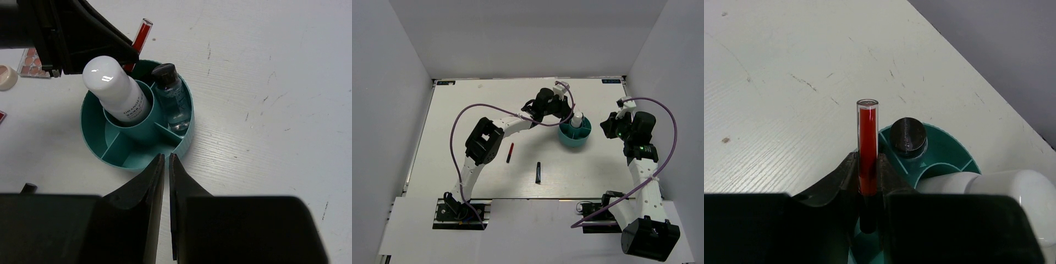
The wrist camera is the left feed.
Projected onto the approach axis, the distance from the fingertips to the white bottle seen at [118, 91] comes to 74 millimeters.
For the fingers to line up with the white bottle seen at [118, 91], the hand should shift 47 millimeters to the left.
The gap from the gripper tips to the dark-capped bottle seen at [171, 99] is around 140 millimeters.
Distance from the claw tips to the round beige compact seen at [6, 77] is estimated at 436 millimeters.
